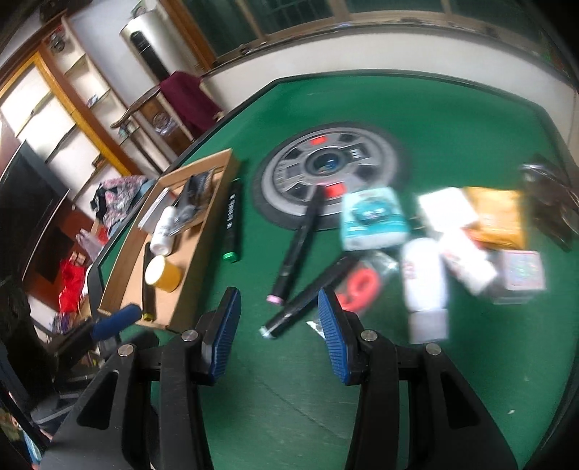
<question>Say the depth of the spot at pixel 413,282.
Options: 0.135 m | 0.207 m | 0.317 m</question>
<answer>0.135 m</answer>
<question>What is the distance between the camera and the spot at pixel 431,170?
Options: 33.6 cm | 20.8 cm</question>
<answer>20.8 cm</answer>
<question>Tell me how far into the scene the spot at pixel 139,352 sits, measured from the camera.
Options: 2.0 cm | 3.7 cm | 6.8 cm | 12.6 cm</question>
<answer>6.8 cm</answer>
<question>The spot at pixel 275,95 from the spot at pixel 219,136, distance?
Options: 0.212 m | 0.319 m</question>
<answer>0.212 m</answer>
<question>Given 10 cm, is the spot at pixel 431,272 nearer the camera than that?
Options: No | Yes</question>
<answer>No</answer>
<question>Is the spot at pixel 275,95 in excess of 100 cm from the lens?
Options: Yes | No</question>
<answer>No</answer>
